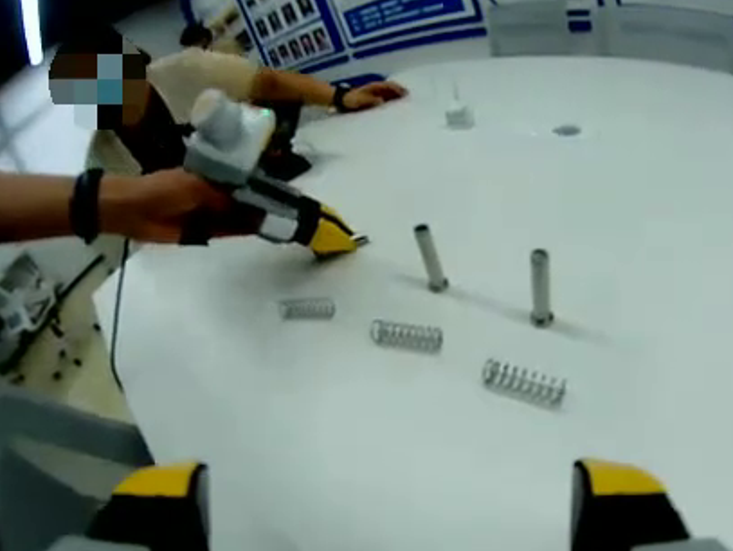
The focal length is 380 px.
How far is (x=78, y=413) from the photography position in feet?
0.847

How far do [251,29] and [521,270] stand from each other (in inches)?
154.34

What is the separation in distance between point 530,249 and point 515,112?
1.211 ft

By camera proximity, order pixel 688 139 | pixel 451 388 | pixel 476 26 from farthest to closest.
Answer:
pixel 476 26
pixel 688 139
pixel 451 388

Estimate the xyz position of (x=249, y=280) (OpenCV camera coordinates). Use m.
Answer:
(-0.135, 0.005, 0.421)

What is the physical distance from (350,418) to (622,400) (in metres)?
0.171

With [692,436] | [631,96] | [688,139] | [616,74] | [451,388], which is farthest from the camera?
[616,74]

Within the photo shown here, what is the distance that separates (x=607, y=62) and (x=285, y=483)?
104.9cm

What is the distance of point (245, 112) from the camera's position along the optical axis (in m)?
0.290

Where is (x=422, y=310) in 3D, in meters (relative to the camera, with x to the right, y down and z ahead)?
(0.043, 0.027, 0.288)

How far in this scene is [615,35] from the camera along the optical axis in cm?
68.4

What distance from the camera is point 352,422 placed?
0.763 ft

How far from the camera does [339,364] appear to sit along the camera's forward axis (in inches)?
10.86

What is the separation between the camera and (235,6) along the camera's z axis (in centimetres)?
293.1

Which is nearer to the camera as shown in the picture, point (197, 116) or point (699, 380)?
point (699, 380)

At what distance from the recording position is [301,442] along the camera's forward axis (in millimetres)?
233

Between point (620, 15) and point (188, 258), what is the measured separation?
1.133 metres

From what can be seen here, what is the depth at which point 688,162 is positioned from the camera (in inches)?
11.96

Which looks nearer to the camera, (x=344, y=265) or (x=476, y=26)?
(x=344, y=265)

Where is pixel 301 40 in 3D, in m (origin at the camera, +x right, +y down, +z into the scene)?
(-0.600, -2.067, 2.840)

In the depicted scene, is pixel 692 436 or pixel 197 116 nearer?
pixel 692 436

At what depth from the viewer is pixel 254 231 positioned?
335 mm

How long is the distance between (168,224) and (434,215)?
0.860ft
